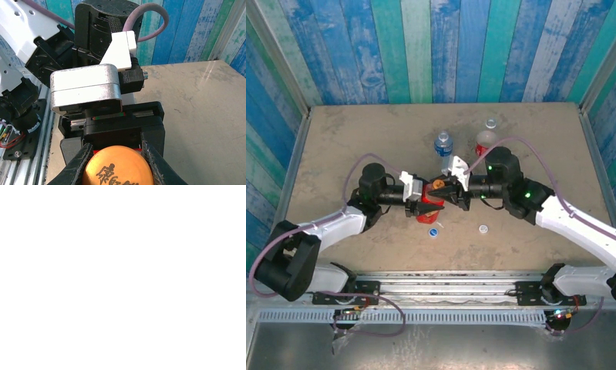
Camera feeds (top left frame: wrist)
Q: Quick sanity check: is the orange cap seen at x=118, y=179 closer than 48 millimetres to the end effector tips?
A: Yes
